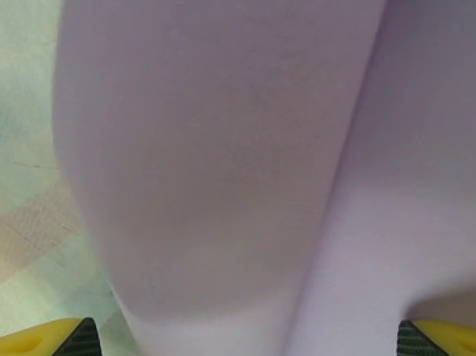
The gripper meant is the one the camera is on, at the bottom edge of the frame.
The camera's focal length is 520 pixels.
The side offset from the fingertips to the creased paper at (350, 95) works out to 14 millimeters right.
